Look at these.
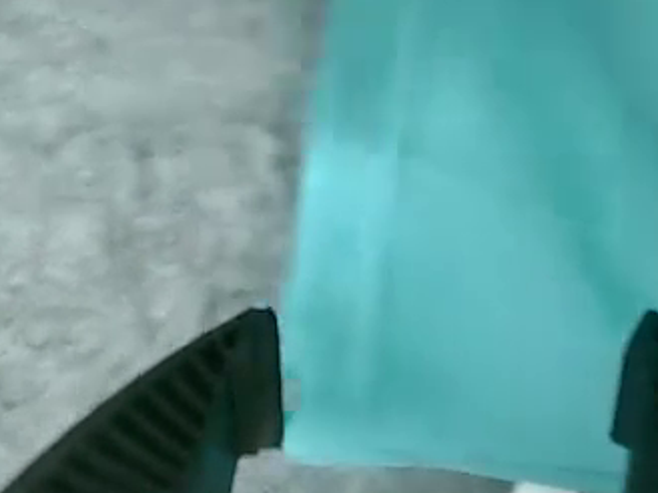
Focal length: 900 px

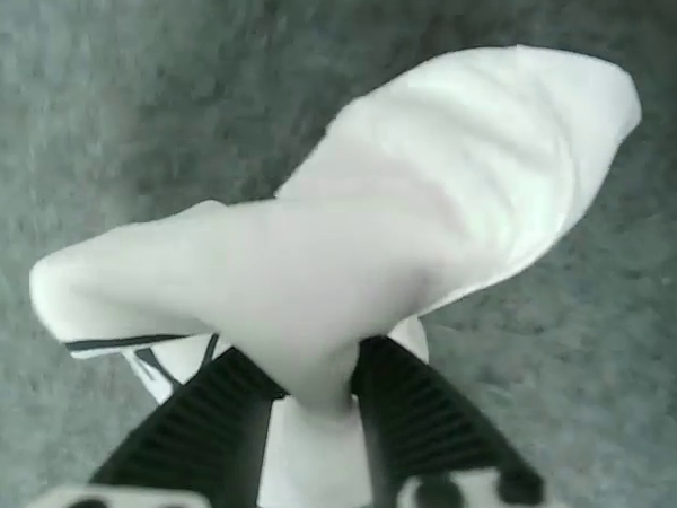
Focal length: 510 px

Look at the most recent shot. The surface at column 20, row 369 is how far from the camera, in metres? 0.268m
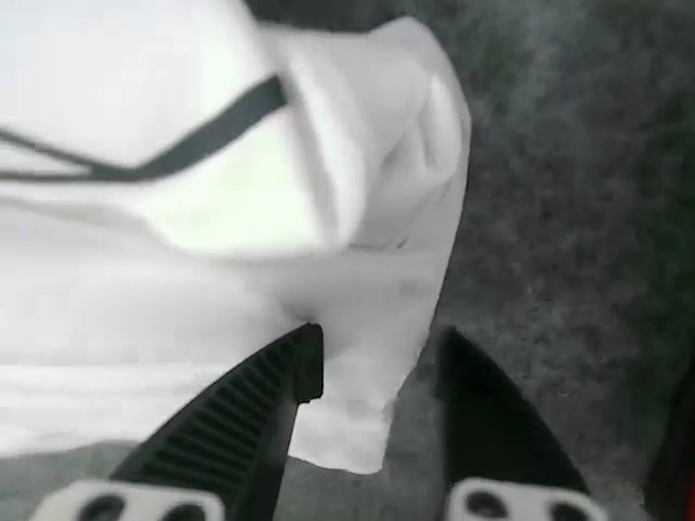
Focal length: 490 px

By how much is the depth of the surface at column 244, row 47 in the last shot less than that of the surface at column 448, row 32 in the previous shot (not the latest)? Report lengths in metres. 0.108m
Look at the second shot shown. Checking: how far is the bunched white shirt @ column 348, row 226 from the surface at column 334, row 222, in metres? 0.003m
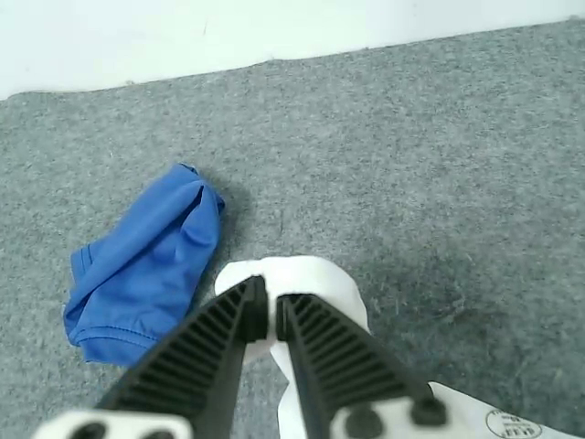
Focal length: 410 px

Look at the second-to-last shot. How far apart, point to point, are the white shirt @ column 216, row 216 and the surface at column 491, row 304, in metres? 0.080m
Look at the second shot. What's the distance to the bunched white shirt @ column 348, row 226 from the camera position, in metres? 0.115m
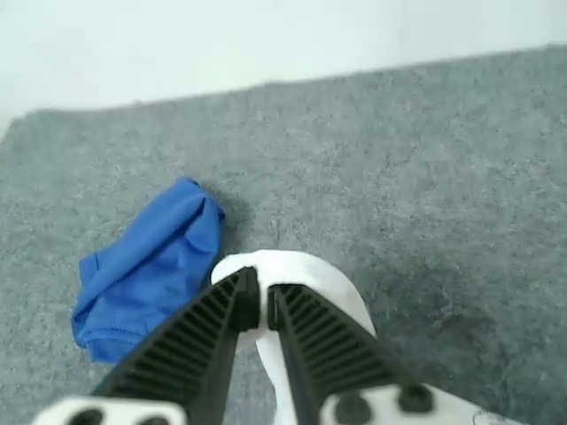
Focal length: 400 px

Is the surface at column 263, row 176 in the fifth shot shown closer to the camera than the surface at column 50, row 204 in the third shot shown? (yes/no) no
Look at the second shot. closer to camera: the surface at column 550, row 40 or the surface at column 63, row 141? the surface at column 550, row 40
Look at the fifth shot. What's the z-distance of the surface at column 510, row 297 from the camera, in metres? 0.310m
